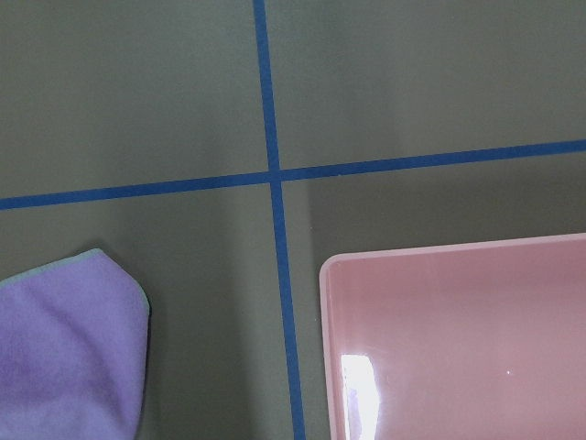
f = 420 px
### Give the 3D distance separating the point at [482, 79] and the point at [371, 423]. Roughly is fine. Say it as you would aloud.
Twelve inches

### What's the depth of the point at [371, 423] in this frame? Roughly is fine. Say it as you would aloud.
Fourteen inches

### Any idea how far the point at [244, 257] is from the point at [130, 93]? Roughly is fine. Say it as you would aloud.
Seven inches

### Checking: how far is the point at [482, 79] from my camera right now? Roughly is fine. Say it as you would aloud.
Fifteen inches

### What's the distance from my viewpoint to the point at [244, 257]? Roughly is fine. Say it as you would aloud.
Fifteen inches

